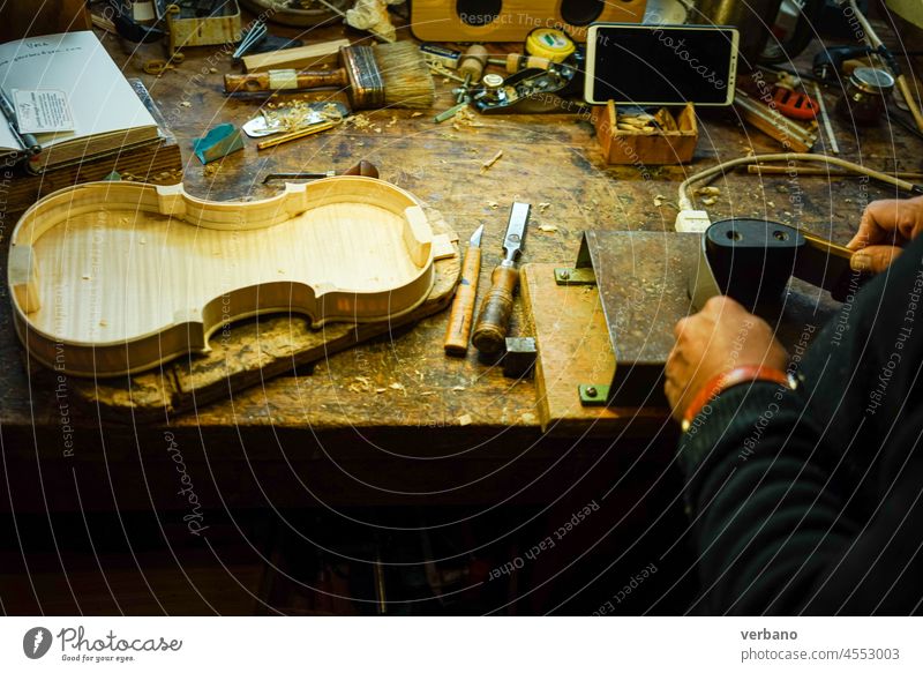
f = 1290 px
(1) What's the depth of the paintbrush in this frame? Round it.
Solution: 140 centimetres
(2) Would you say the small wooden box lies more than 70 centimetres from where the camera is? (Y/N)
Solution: Y
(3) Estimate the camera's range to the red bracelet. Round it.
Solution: 98 centimetres
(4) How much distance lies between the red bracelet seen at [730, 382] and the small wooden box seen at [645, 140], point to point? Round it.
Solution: 44 centimetres
